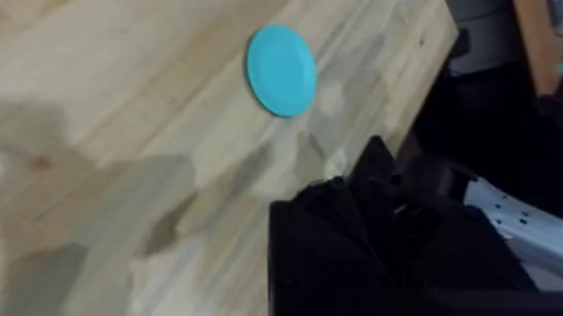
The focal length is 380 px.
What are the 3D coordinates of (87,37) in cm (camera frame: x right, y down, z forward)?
(-17.1, -10.6, 32.1)

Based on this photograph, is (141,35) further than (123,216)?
Yes

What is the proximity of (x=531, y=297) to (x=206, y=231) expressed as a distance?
1.049 ft

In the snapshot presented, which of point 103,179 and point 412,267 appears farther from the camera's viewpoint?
point 103,179

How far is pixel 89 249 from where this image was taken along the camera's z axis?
31.2 cm

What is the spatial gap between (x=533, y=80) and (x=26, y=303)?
6.450 feet

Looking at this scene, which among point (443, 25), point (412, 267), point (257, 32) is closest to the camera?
point (412, 267)

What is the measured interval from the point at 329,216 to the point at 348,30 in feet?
1.55

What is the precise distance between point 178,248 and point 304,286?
0.27 metres

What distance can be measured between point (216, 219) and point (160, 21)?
0.694 feet

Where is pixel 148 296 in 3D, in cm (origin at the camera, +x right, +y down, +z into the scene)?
(-12.4, 13.0, 34.5)

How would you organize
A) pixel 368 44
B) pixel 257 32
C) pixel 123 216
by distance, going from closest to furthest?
pixel 123 216, pixel 257 32, pixel 368 44

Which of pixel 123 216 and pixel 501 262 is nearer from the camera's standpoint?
pixel 501 262

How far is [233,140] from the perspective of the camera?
419 mm

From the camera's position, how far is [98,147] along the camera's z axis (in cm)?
32.2

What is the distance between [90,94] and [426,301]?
311 millimetres

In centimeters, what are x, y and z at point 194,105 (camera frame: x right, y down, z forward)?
(-9.1, -5.5, 38.8)

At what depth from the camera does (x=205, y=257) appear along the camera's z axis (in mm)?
388

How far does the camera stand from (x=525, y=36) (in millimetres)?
1616

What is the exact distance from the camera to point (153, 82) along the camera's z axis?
14.15 inches

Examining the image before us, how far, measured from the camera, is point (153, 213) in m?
0.35

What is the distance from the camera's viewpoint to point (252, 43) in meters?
0.44

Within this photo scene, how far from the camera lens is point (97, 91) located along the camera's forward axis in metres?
0.32
